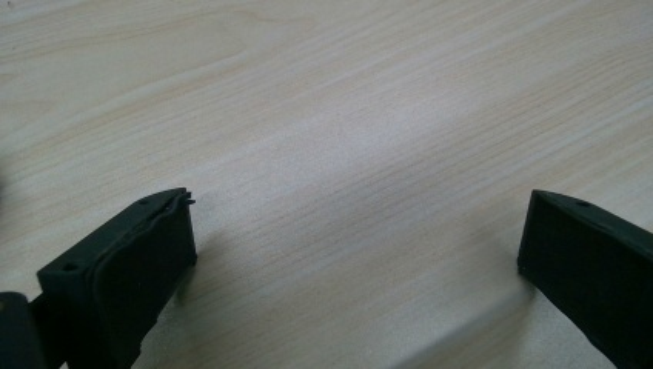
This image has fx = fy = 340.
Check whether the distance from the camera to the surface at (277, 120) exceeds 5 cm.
Yes.
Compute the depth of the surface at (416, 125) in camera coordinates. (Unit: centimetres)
Approximately 11.9 cm.
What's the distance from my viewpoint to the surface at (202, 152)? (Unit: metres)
Approximately 0.114 m.
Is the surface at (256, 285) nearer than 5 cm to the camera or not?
No.
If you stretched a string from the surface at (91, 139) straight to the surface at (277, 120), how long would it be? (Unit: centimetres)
Approximately 6.5 cm.
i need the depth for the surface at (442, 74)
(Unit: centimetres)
Approximately 12.9 cm.
